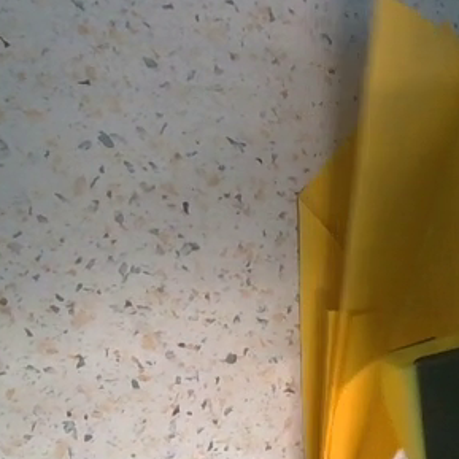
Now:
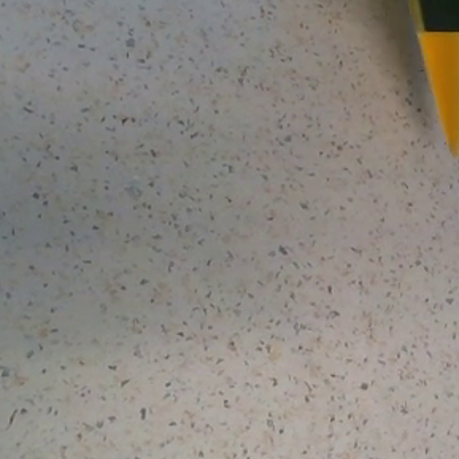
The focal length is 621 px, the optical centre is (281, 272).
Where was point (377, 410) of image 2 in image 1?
[248, 393]
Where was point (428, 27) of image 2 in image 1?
moved
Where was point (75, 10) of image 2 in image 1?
out of view
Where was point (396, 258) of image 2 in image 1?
[300, 157]
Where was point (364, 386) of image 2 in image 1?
[231, 359]
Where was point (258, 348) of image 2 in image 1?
[51, 308]
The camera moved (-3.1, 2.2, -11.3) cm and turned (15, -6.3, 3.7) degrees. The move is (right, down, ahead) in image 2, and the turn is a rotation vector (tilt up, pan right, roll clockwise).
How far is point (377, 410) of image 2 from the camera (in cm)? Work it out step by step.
In image 1: (248, 393)
Lens distortion: small
Corrected for the turn = (248, 393) rotated by (-15, 6.3, -3.7) degrees = (331, 575)
Shift in y = 575 - 410 = 165 px
Pixels from centre = 575 - 272 = 303 px
Depth = (focal length × move down - pixels from centre × move ahead) / shift = (621 × 2.2 - 303 × (-11.3)) / 165 = (1366.2 - (-3423.9)) / 165 = 4790.1 / 165 = 29.0 cm
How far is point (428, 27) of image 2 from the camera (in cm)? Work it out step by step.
In image 1: it moved, so can't triangulate
Estimated depth ≈ 28.5 cm
